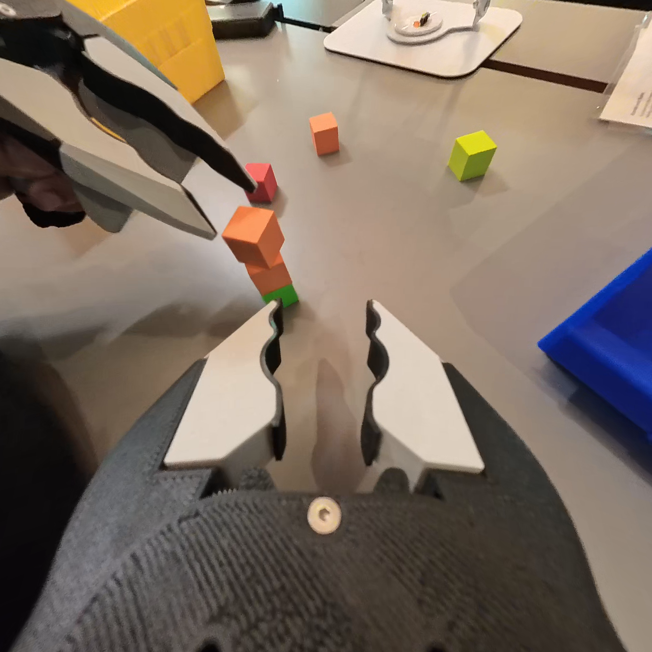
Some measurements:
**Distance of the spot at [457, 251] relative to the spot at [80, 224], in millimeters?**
391

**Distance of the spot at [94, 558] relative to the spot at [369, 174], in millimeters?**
311

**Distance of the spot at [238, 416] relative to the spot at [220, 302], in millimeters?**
182

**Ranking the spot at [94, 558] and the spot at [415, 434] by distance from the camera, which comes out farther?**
spot at [415, 434]

